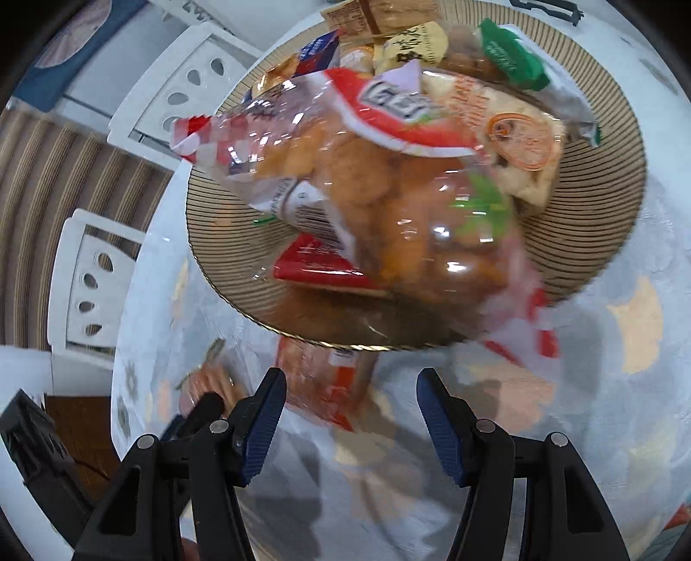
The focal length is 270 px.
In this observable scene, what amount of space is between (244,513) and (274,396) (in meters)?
0.180

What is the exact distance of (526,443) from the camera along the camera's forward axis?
0.201ft

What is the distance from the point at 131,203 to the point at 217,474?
62.82 inches

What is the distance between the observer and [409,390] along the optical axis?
0.135m

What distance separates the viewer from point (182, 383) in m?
0.219

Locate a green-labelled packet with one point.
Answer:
(518, 60)

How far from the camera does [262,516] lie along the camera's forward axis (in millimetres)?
163

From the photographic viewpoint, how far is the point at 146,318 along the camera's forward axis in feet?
0.985

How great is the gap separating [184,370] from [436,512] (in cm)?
24.4

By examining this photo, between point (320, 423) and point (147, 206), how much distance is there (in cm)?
156.6

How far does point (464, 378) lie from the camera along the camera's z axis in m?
0.125

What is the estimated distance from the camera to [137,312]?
12.69 inches

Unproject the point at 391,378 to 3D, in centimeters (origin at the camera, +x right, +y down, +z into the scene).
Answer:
(2.5, 4.1, 14.1)

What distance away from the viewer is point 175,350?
0.767 ft

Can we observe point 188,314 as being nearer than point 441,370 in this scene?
No

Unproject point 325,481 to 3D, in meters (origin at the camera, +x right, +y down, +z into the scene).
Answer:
(-0.014, 0.117, 0.147)

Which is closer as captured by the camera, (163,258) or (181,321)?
(181,321)

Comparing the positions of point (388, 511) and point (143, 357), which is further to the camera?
point (143, 357)
